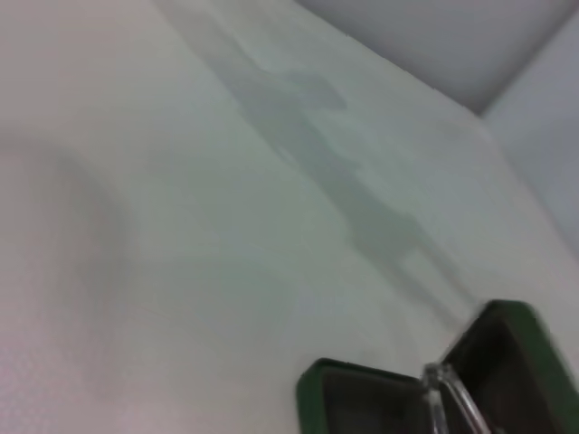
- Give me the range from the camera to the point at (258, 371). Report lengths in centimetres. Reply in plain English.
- In this image, the depth of the point at (258, 371) is roughly 23.8cm.
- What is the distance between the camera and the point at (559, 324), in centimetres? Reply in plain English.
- The point at (559, 324) has a depth from the camera of 44.4cm.
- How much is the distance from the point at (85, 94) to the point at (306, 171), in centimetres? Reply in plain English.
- The distance from the point at (85, 94) to the point at (306, 171) is 15.2cm.
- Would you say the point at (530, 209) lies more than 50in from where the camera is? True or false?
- false
